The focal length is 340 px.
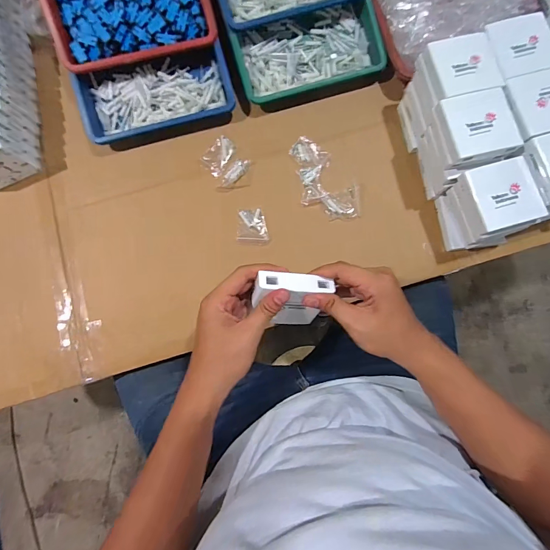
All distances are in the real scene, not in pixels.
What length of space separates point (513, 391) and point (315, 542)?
124.9cm

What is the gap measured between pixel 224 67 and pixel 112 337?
0.46 m

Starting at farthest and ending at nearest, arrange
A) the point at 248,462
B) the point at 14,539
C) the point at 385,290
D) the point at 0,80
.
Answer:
the point at 14,539 > the point at 0,80 > the point at 248,462 > the point at 385,290

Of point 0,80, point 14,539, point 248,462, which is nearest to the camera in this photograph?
point 248,462

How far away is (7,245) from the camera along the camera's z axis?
54.3cm

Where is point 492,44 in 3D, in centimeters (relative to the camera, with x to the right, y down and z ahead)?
(29.5, -31.3, 41.9)

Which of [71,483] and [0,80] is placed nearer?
[0,80]

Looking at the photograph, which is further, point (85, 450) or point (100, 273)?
point (85, 450)

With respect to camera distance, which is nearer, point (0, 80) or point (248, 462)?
point (248, 462)

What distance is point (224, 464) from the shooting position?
1.416 feet

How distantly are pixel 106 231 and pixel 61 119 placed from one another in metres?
0.21

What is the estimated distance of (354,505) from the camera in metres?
0.30

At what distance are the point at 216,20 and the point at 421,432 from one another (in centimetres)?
63.3

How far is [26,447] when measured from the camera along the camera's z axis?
1.23m

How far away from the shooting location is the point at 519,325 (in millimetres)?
1223

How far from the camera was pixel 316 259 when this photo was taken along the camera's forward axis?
1.757 ft

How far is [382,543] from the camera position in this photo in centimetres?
26.5

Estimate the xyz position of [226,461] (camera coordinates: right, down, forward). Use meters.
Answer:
(-0.056, 0.216, 0.432)

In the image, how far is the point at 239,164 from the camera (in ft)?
1.76

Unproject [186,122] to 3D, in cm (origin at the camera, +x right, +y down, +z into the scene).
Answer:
(-14.6, -25.8, 54.8)

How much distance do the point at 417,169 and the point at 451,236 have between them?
12.4 cm

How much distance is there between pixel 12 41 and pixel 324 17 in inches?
20.29

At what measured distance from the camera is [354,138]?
55.8cm
